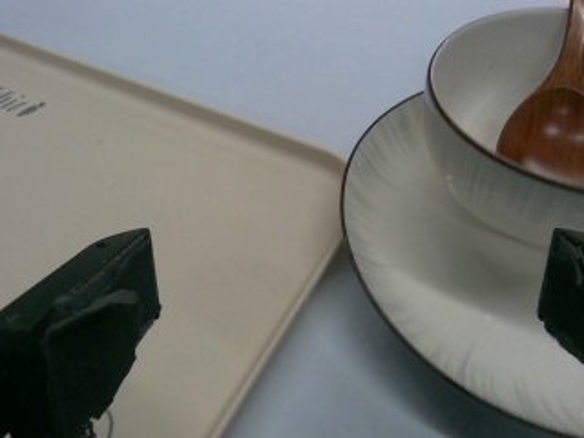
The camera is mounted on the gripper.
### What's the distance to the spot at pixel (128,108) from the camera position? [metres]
0.284 metres.

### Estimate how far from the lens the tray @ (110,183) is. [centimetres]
24.4 centimetres.

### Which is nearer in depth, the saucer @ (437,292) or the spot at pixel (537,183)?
The spot at pixel (537,183).

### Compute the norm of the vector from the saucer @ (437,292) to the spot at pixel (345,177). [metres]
0.066 metres.

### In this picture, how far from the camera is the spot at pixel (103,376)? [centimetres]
7.0 centimetres.

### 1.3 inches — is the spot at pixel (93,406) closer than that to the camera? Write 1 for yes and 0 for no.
0

